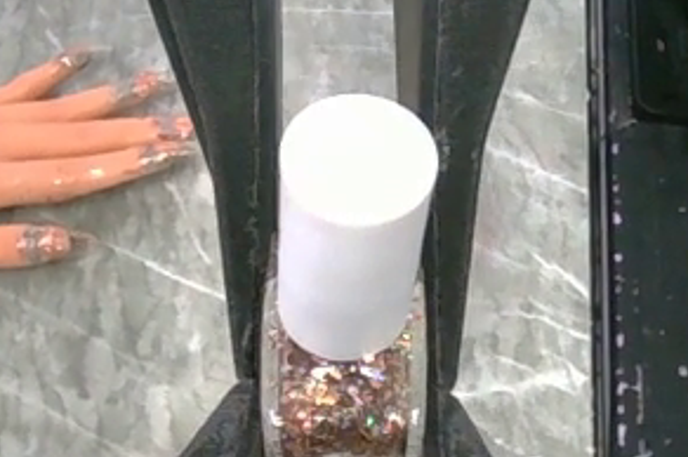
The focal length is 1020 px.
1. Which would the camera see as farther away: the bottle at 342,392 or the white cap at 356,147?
the bottle
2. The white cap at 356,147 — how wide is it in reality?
14 mm
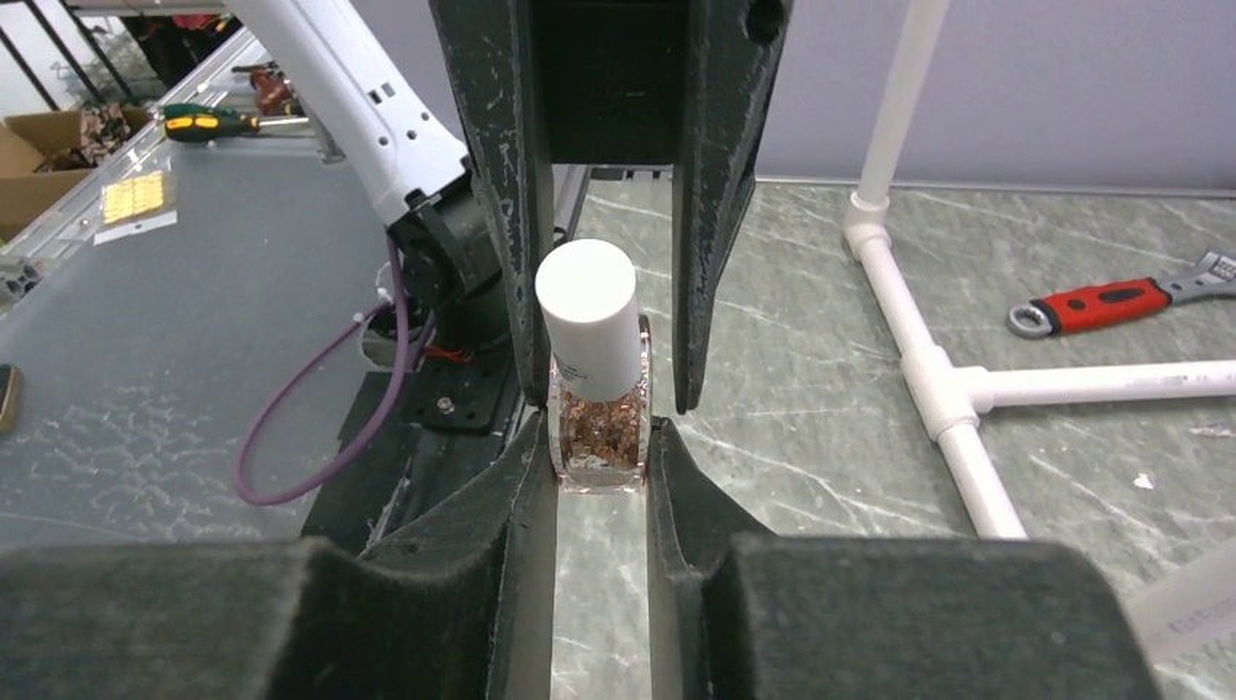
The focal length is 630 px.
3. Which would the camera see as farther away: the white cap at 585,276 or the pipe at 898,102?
the pipe
